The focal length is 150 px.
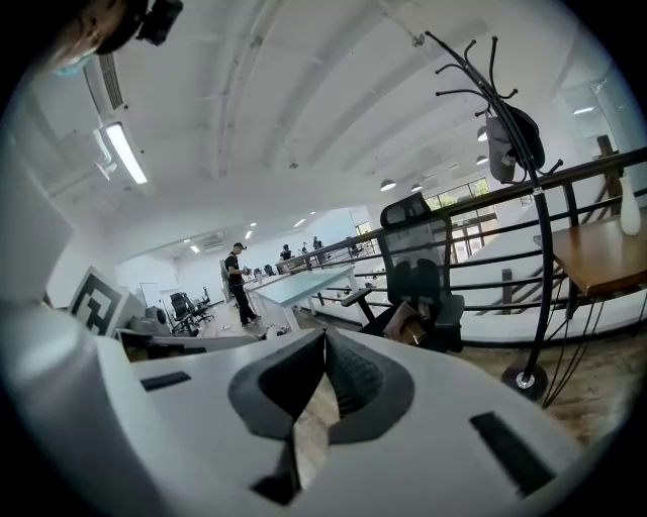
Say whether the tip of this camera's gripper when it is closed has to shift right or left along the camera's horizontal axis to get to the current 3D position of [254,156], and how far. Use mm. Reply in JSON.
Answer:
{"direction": "left", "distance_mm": 1602}

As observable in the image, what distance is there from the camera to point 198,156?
212.9 cm

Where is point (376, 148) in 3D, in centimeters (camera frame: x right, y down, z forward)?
(153.6, -312.0, 384.1)

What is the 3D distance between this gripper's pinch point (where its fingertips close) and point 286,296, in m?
1.11

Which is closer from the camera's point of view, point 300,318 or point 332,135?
point 300,318

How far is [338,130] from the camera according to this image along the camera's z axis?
306.5 centimetres

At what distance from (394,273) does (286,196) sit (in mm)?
3681

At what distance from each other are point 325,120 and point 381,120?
1.39 meters

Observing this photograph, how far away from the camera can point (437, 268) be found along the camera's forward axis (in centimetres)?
72.1

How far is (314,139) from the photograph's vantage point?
319.2cm

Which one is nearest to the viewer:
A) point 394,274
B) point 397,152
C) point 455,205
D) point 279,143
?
point 455,205

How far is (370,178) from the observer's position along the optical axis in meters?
5.22

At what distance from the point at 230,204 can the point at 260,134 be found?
5.509 feet

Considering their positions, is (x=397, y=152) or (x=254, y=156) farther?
(x=397, y=152)

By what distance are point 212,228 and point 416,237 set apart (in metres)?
3.77

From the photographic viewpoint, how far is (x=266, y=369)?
0.06 m

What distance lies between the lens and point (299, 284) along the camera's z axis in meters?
1.46

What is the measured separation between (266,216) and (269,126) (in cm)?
203.9

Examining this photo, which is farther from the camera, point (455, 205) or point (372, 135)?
point (372, 135)

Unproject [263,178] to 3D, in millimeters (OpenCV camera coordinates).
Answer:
(-1559, -1953, 3505)

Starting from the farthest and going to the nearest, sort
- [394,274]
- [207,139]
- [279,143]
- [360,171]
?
[360,171], [279,143], [207,139], [394,274]

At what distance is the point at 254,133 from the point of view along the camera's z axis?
236.3cm

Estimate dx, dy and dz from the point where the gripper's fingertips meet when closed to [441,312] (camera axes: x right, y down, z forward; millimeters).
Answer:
(460, 173, 379)

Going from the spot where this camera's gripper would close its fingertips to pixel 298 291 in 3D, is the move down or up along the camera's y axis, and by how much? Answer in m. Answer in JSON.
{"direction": "down", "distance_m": 0.240}

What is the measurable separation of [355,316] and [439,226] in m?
1.42

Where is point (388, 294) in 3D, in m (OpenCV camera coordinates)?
(0.461, 0.286, 1.028)

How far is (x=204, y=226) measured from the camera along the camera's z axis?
287.0 cm
